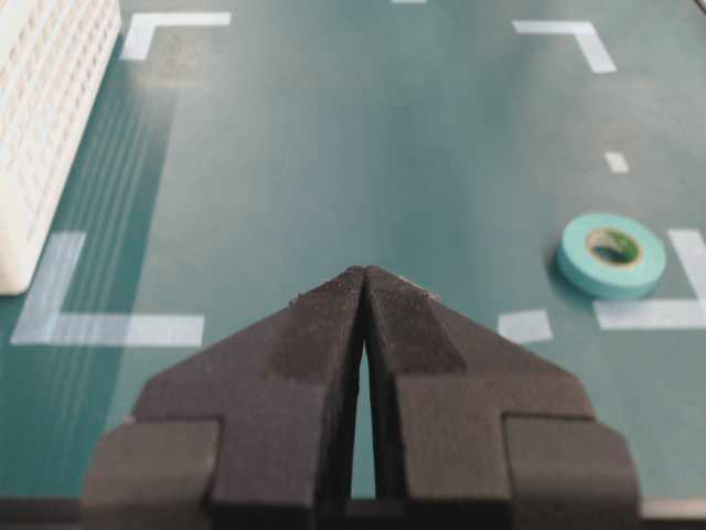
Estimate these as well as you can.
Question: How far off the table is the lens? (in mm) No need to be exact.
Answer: 266

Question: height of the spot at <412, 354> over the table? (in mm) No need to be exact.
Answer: 202

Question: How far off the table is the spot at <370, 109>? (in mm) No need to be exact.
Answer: 0

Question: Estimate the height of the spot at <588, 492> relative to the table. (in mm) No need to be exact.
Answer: 211

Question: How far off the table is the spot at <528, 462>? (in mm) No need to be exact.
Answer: 211

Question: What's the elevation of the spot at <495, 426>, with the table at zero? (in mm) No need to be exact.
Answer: 210

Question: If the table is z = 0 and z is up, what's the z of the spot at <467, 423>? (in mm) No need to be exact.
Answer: 210

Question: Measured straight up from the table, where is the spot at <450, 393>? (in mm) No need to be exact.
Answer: 209

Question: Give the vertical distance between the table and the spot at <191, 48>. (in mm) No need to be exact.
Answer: 0

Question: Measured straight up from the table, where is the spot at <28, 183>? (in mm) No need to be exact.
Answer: 41

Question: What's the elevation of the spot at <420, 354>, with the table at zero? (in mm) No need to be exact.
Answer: 202

